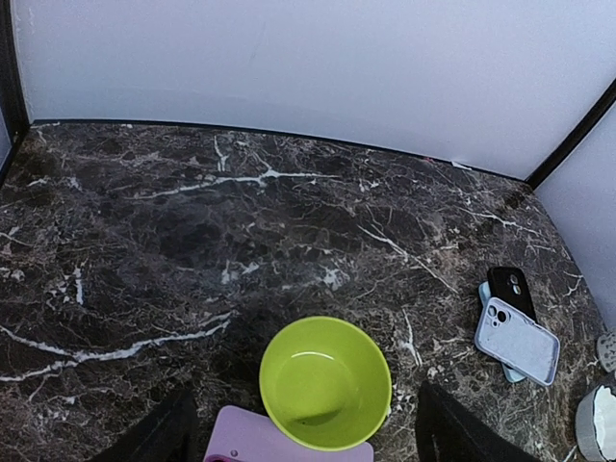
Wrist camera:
Along the approach vector, what's the offset from the TCP to the lavender phone case @ 244,437? Reply in plain English.
Answer:
The lavender phone case @ 244,437 is 7.9 cm ahead.
Is the tool tip closer to the black phone or the green bowl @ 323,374? Reply in plain English.
Answer:
I'd say the green bowl.
Please state the horizontal and vertical adjustment that aligns the gripper's axis with the lavender phone case @ 244,437. Reply in plain English.
Answer:
About 4.7 cm to the left and 15.6 cm down.
Fingertips: closer than 80 cm to the light blue case @ 512,374?
Answer:
Yes.
